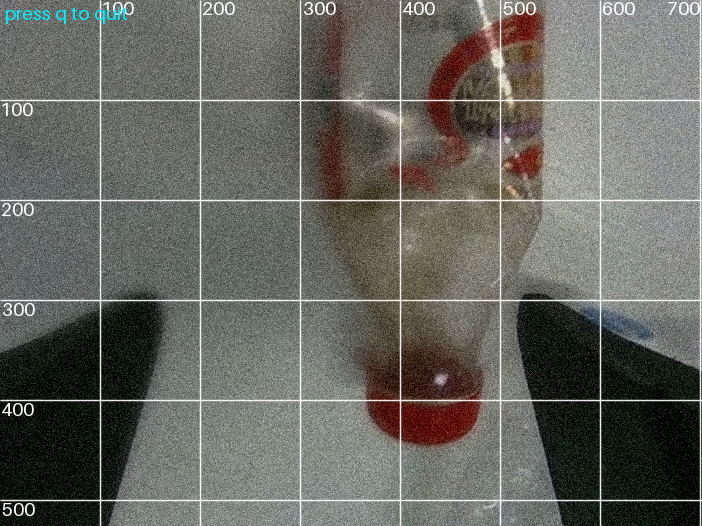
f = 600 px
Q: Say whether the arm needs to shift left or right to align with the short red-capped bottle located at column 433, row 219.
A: right
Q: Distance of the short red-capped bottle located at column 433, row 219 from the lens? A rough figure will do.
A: roughly 177 mm
